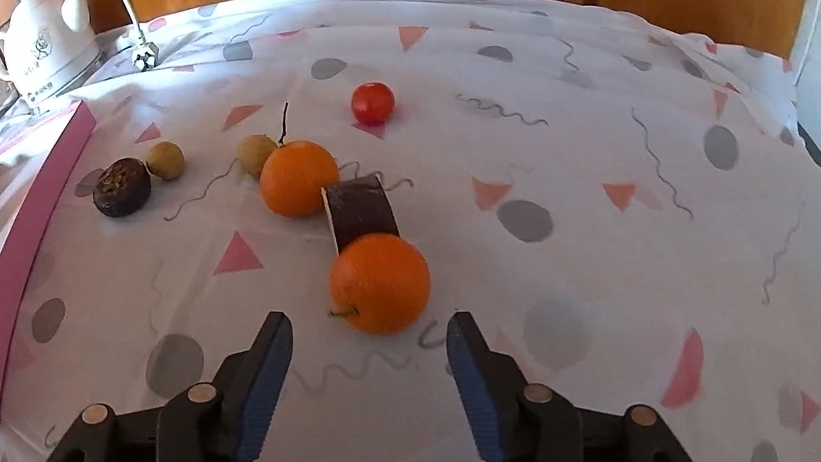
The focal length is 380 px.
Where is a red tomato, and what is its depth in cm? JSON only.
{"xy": [371, 100], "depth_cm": 23.5}
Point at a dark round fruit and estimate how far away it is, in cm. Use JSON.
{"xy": [123, 188], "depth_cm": 19.7}
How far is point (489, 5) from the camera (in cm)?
35.0
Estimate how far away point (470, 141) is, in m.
0.226
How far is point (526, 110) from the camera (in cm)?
24.3
